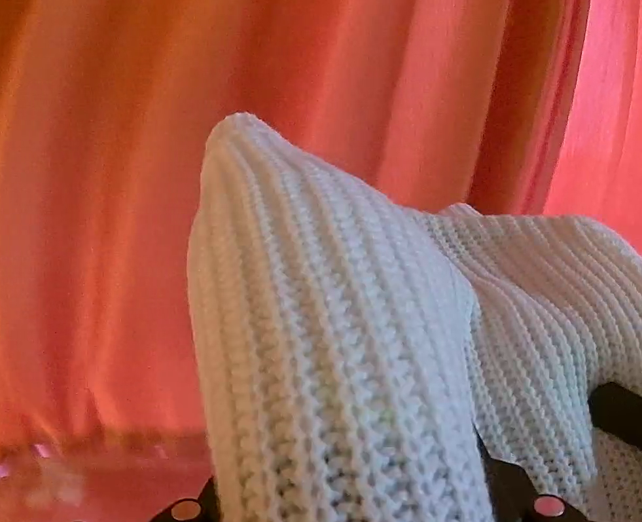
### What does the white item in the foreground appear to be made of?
Knitted yarn

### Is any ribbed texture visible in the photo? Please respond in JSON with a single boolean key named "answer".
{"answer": true}

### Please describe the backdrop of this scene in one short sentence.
The backdrop is a draped, orange-red fabric that resembles a curtain.

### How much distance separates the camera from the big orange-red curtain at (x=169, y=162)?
18 inches.

